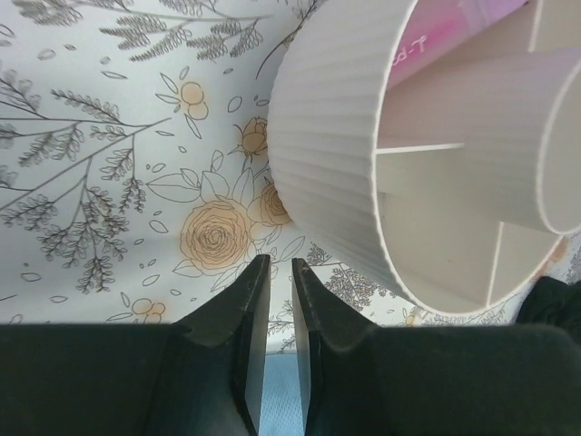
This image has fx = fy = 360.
Camera distance of the spot at pixel 242,223? approximately 7.7 inches
Say which is nearer to the lens: the spot at pixel 450,97 or the spot at pixel 144,226. the spot at pixel 450,97
the spot at pixel 329,286 vs the spot at pixel 530,152, which is further away the spot at pixel 329,286
How far into the scene is the spot at pixel 389,38, counting from the camera? approximately 4.0 inches
how far away is the spot at pixel 404,79 from the camera in this shot approximately 5.4 inches
